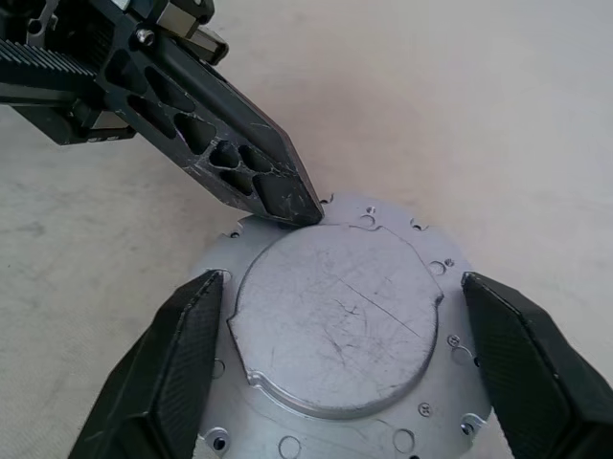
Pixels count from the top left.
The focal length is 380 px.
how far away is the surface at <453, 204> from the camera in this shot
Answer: Roughly 16.0 centimeters.
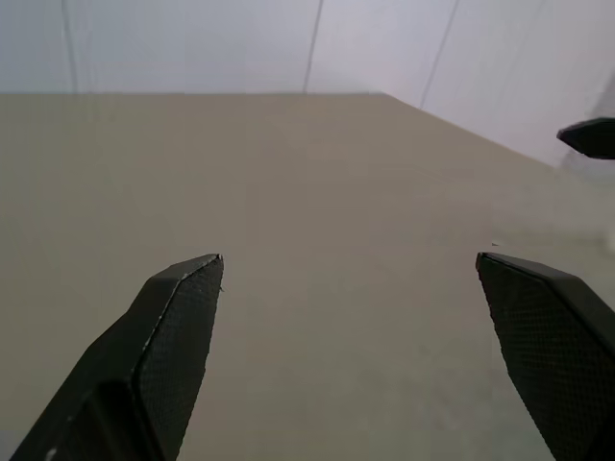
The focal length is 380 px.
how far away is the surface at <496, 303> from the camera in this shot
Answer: Roughly 9.4 centimeters.
